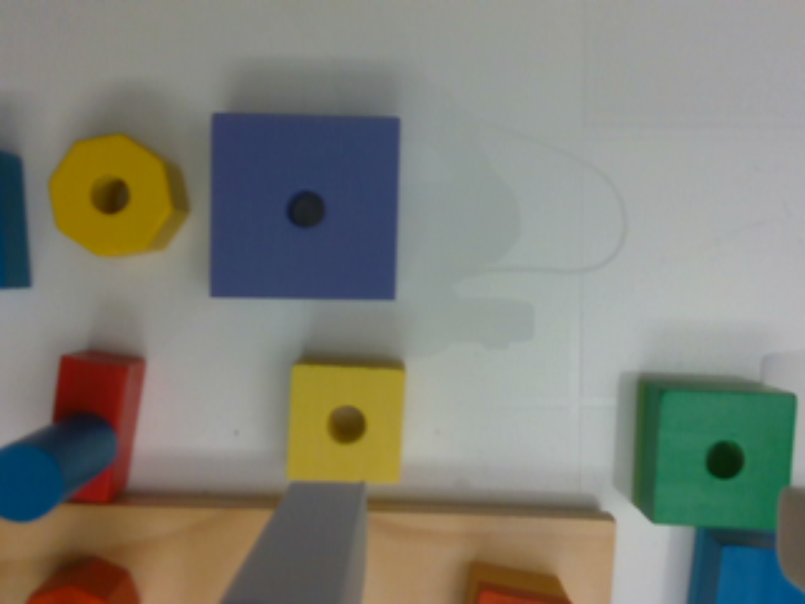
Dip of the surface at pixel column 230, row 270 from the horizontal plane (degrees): 2
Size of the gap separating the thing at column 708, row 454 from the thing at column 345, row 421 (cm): 10.9
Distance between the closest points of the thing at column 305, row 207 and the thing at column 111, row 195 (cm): 1.6
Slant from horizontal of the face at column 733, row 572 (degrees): 3
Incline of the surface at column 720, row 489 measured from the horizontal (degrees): 1
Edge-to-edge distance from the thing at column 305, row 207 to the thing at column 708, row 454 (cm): 12.0
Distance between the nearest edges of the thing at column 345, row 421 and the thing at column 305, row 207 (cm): 2.8
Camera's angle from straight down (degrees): 3
